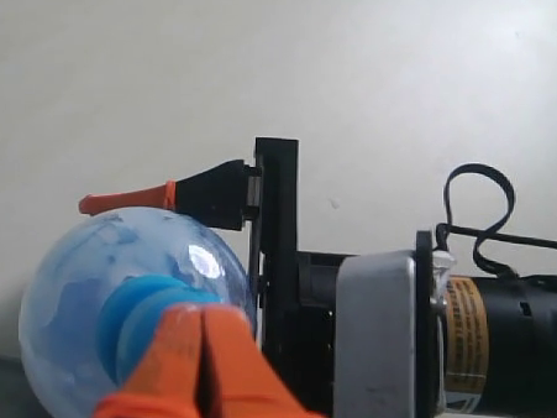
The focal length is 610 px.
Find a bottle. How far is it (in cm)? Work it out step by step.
Position in the image: (132, 260)
Edge pixels: (22, 360), (226, 244)
Size in pixels = √((226 - 22)² + (360 - 244)²) = 235 px
Real size ≈ 8.7 cm
Distance from the camera = focal length · real size / size in pixels = 610 · 8.7 / 235 = 22.6 cm
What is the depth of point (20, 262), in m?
0.381
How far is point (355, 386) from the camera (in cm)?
19.3
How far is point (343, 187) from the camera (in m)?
0.462
